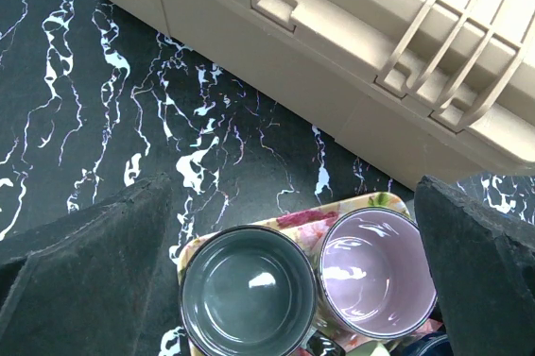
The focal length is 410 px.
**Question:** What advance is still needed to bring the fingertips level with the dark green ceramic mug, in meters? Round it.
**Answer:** approximately 0.04m

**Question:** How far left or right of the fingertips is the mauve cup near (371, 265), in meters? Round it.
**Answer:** right by 0.06m

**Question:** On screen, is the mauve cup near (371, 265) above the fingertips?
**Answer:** no

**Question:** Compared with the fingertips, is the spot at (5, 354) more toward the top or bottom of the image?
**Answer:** bottom

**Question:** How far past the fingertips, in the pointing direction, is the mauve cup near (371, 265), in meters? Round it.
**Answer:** approximately 0.04m

